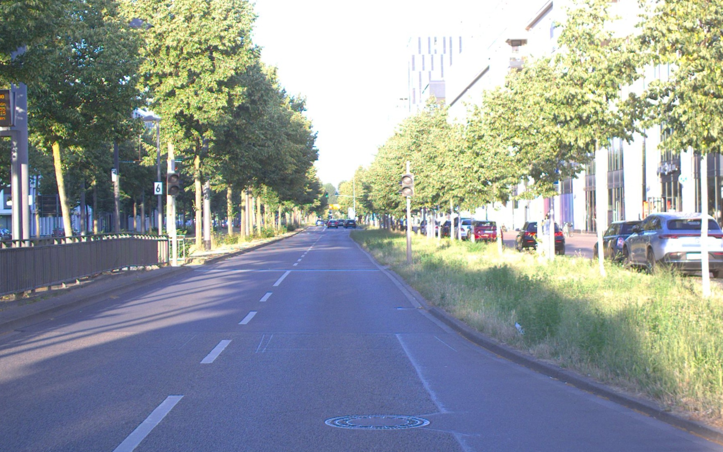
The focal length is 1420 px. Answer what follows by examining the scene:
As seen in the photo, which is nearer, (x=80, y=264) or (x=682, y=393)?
(x=682, y=393)

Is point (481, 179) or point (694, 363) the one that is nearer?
point (694, 363)

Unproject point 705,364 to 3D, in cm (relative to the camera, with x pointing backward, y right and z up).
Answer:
(-1277, 309, -123)

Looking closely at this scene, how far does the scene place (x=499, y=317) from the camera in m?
19.5

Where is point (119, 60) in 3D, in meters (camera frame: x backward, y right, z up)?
(-29.92, -5.11, 3.49)

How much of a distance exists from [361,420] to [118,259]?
2187 cm

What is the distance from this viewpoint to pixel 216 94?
4909 cm

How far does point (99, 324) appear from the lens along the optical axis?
814 inches

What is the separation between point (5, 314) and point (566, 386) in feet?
33.0

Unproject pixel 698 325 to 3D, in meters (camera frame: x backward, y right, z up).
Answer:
(-17.24, 4.09, -1.20)

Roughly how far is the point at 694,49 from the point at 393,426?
1482cm

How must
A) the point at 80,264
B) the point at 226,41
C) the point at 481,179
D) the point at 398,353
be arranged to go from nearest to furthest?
the point at 398,353
the point at 80,264
the point at 226,41
the point at 481,179

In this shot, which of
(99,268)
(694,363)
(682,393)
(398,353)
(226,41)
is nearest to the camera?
(682,393)

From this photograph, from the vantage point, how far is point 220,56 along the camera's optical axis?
48776mm

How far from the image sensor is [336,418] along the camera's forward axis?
1092 centimetres

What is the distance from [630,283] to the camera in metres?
28.5

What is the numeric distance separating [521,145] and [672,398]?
30640 mm

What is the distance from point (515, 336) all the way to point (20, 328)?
22.3ft

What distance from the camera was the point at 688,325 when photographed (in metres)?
17.4

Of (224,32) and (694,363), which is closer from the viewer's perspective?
(694,363)

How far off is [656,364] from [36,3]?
1162 centimetres

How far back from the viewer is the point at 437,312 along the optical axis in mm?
24143

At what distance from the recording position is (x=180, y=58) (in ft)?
161
